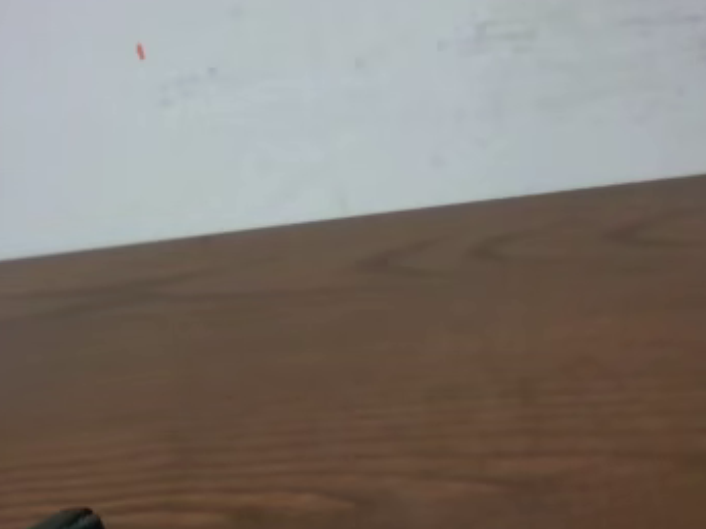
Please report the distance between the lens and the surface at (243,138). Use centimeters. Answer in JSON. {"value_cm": 60.0}
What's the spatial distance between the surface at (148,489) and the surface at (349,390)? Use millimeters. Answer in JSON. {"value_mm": 122}
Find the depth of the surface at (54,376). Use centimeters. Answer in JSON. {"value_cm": 46.8}
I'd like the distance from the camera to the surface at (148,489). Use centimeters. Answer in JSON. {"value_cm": 35.4}
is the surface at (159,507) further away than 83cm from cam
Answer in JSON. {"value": false}
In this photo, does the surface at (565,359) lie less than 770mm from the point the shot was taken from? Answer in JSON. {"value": true}
